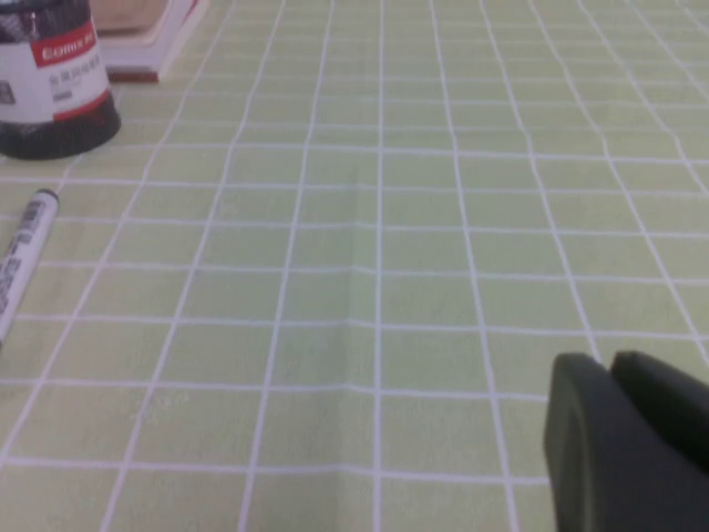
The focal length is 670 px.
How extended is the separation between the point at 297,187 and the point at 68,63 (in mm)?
154

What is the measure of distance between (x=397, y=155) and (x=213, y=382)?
0.209 m

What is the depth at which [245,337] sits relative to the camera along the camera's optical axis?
0.304 metres

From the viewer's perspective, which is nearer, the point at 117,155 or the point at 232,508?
the point at 232,508

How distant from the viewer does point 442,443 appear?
0.259m

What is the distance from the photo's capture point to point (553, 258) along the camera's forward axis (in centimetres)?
34.6

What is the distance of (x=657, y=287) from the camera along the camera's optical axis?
32.8 cm

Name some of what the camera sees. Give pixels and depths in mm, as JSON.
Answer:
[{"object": "tabletop", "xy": [378, 278], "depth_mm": 335}]

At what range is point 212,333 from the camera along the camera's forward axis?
0.306 meters

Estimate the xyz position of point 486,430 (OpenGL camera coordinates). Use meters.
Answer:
(0.055, -0.062, -0.264)

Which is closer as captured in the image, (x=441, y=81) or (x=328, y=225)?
(x=328, y=225)

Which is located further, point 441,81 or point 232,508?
point 441,81

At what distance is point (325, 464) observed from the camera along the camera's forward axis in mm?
252

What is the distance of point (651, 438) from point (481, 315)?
0.232 meters

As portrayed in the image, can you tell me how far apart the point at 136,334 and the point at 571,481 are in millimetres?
241

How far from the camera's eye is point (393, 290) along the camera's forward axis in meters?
0.328

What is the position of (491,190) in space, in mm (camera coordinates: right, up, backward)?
(86, 50, -396)

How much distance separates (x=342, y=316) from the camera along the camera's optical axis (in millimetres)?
314
